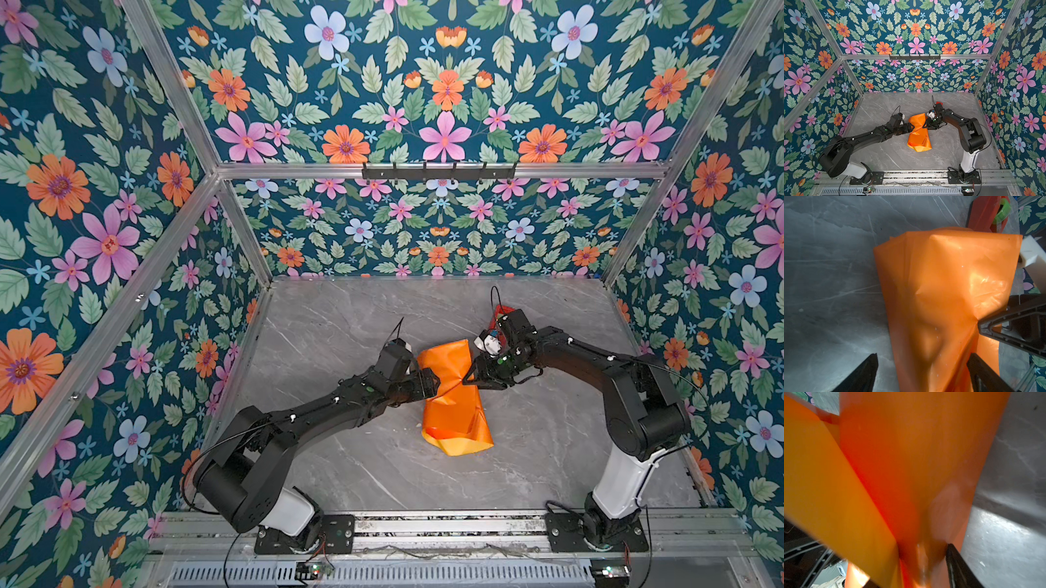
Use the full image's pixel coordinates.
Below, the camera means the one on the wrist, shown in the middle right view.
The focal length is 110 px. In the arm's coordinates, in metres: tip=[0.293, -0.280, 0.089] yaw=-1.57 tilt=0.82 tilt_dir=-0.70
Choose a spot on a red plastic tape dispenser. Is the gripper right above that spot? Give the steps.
Red plastic tape dispenser: at (985, 213)
Where the gripper would land: (918, 357)
Gap right in the picture ≈ 0.173 m
Gap up in the picture ≈ 0.234 m
Picture right, in the arm's axes = (cos(yaw), sin(yaw)) = (cos(-1.57), sin(-1.57)) = (0.001, -1.000)
Picture up, in the arm's axes = (-sin(yaw), cos(yaw)) = (1.000, 0.001)
Move = gap right × picture right + gap up × picture up = 0.173 × (0.001, -1.000) + 0.234 × (1.000, 0.001) = (0.234, -0.173) m
New position = tip + move = (0.293, -0.280) + (0.234, -0.173) = (0.527, -0.453) m
Length of the move = √(0.234² + (-0.173)²) = 0.291 m
Lined up (within 0.02 m)? 0.291 ≥ 0.02, so no
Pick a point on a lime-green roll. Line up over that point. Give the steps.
Lime-green roll: at (1003, 209)
Where the gripper would land: (918, 357)
Gap right in the picture ≈ 0.192 m
Gap up in the picture ≈ 0.233 m
Picture right, in the arm's axes = (cos(yaw), sin(yaw)) = (cos(-1.57), sin(-1.57)) = (0.001, -1.000)
Picture up, in the arm's axes = (-sin(yaw), cos(yaw)) = (1.000, 0.001)
Move = gap right × picture right + gap up × picture up = 0.192 × (0.001, -1.000) + 0.233 × (1.000, 0.001) = (0.233, -0.192) m
New position = tip + move = (0.293, -0.280) + (0.233, -0.192) = (0.526, -0.472) m
Length of the move = √(0.233² + (-0.192)²) = 0.302 m
Lined up already (within 0.02 m)? 0.302 ≥ 0.02, so no
